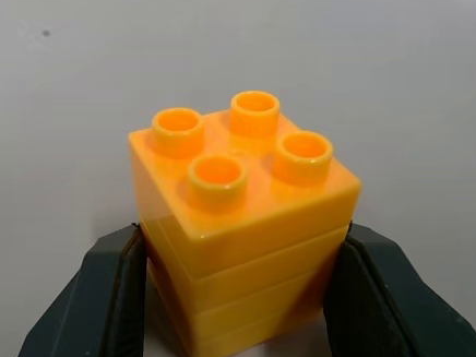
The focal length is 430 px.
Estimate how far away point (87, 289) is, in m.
0.071
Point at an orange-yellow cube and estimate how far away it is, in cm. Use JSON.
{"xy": [240, 228], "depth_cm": 6.8}
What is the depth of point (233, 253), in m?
0.071
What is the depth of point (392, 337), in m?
0.063
